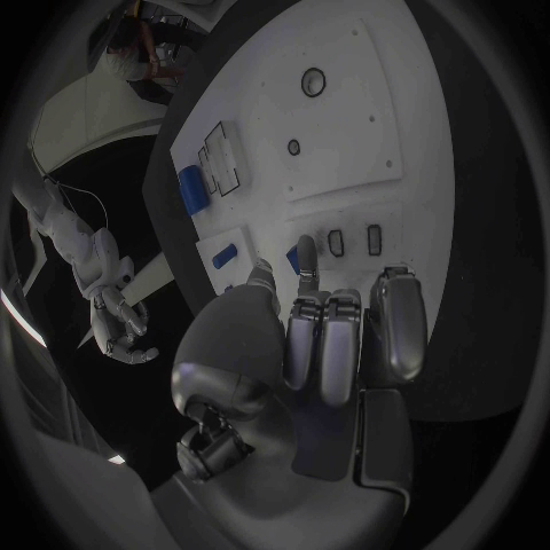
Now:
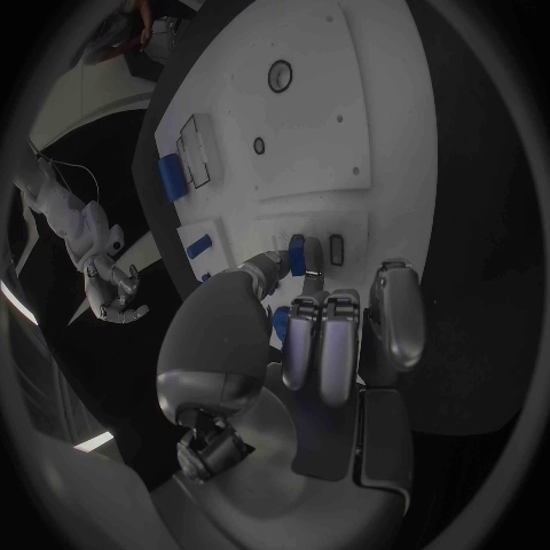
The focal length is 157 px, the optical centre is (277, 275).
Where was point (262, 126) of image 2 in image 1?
[297, 129]
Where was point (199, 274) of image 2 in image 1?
[221, 288]
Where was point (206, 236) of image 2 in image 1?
[231, 245]
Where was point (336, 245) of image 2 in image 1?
[373, 235]
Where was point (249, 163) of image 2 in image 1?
[281, 165]
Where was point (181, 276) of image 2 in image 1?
[197, 295]
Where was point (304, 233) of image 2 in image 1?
[341, 227]
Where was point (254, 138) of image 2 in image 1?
[289, 140]
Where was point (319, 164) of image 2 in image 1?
[355, 160]
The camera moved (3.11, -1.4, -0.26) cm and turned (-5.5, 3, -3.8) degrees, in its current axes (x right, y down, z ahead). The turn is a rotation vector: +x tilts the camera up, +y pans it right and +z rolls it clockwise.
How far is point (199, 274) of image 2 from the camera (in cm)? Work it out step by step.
Match in image 1: (221, 288)
Lens distortion: too large to triangulate
Estimated depth ≈ 31.0 cm
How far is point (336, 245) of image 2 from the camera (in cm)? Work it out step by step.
Match in image 1: (373, 235)
Lens distortion: too large to triangulate
Estimated depth ≈ 12.5 cm
